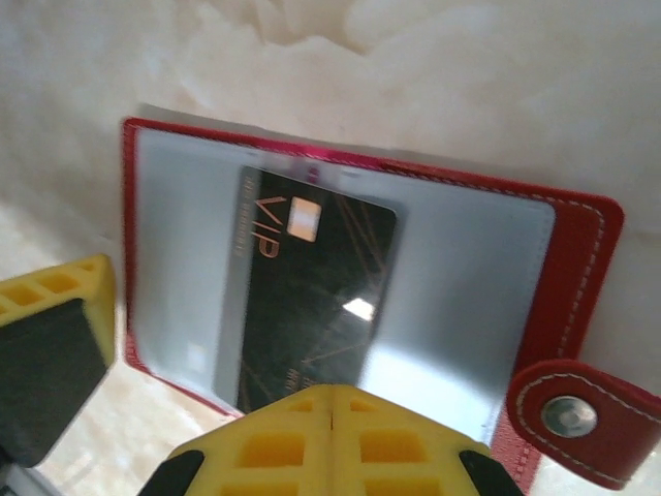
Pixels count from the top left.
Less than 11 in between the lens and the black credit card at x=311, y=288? yes
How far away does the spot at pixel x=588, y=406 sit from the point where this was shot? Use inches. Looks like 3.3 in.
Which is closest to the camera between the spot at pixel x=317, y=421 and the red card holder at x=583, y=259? The spot at pixel x=317, y=421 is nearer.
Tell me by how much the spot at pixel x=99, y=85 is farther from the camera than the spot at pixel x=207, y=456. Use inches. My estimate is 3.9 in.
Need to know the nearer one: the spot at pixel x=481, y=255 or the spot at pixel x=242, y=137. Should be the spot at pixel x=481, y=255.
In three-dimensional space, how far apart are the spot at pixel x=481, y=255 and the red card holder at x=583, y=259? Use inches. Best guess: 0.9 in.
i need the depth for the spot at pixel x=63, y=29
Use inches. I'd estimate 6.5 in.
